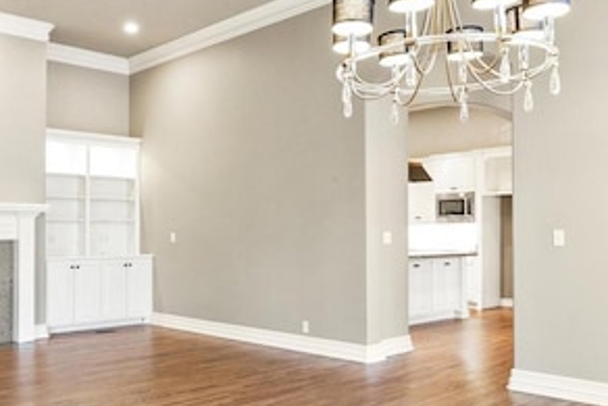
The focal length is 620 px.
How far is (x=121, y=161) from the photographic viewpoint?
854cm

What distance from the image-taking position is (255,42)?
23.4 feet

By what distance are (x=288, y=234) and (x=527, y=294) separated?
2.58 meters

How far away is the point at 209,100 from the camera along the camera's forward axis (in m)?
7.66

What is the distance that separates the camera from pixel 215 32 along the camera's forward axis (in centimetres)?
749

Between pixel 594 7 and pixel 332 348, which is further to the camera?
pixel 332 348

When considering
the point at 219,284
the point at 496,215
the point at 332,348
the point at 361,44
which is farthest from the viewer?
the point at 496,215

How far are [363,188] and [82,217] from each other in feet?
13.4

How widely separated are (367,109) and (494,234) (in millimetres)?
5563

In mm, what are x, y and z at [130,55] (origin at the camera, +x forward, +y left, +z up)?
(8642, 2472, 2074)

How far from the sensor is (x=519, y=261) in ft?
16.9

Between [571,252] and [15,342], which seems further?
[15,342]

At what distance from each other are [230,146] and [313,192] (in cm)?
140

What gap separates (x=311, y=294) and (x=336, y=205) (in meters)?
0.98

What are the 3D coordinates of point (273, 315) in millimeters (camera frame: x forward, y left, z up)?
(6851, 359, -1246)

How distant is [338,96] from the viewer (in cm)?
634

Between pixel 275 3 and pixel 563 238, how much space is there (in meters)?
3.76

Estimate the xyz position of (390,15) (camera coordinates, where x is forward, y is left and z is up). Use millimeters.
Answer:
(6007, -762, 1726)

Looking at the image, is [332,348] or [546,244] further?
[332,348]

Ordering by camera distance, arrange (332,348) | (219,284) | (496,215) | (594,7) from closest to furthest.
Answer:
(594,7) → (332,348) → (219,284) → (496,215)

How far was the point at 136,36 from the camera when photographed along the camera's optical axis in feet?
25.4

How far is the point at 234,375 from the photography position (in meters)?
5.37

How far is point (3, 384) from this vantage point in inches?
190
